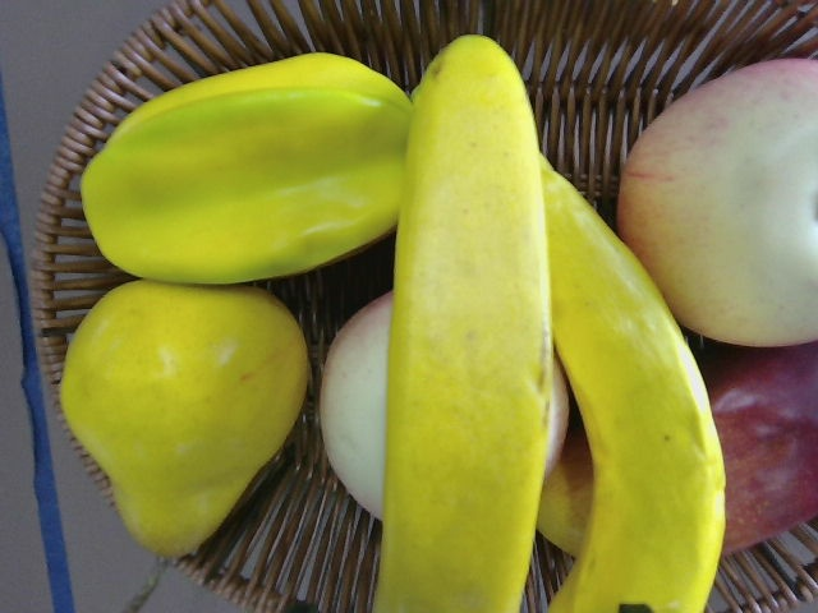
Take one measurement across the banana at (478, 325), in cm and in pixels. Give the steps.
Real span ≈ 3.5 cm
Endpoints: (393, 321), (549, 330)
Span in pixels = √((549 - 393)² + (330 - 321)²) = 156 px
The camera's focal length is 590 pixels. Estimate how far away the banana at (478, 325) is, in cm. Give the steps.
Depth = focal length × real span / span in pixels = 590 × 3.5 / 156 = 13.2 cm
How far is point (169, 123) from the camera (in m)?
0.16
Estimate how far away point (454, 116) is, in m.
0.14
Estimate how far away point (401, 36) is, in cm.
19.1
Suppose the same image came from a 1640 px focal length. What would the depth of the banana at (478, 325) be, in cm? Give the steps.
Depth = focal length × real span / span in pixels = 1640 × 3.5 / 156 = 36.8 cm
